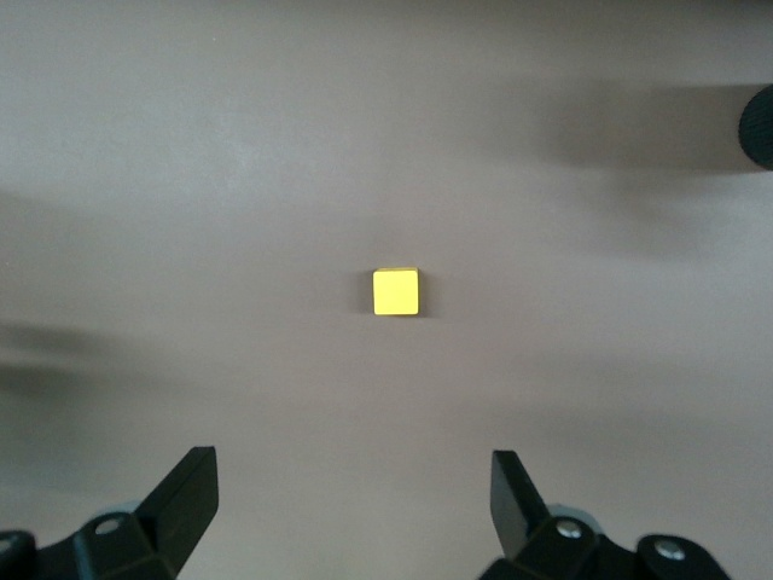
whats the distance to the yellow block at pixel x=395, y=284 from the gripper fingers
[inches]
Answer: 15
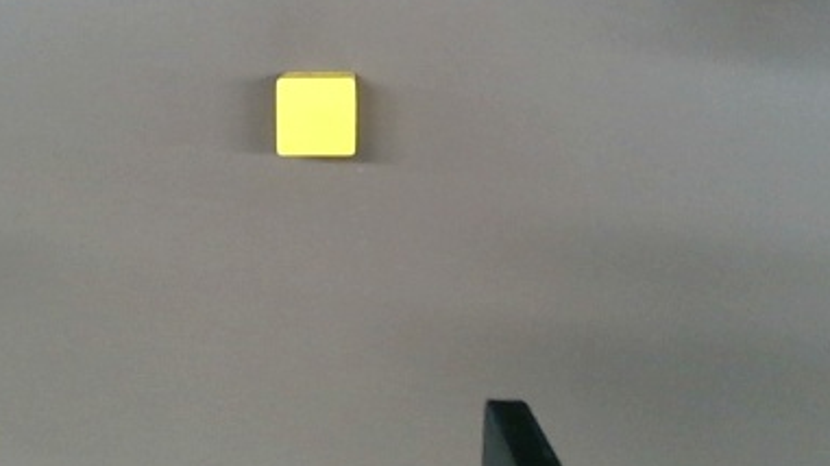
whats the distance to the yellow block at pixel x=316, y=101 from the gripper fingers
[inches]
Answer: 15
